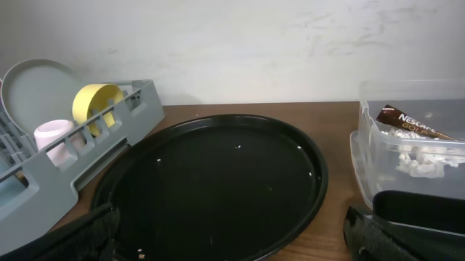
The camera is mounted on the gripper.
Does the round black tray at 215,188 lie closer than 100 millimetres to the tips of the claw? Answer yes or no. No
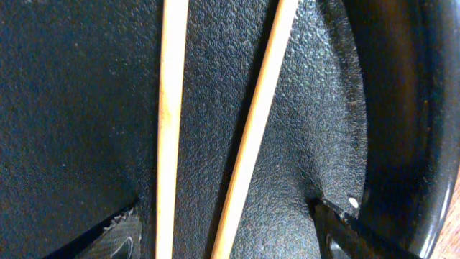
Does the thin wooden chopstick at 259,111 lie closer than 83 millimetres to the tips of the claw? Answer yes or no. Yes
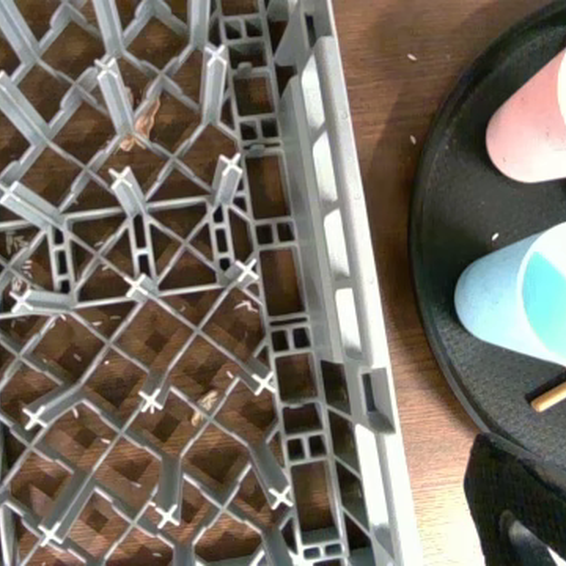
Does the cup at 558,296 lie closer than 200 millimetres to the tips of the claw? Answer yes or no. No
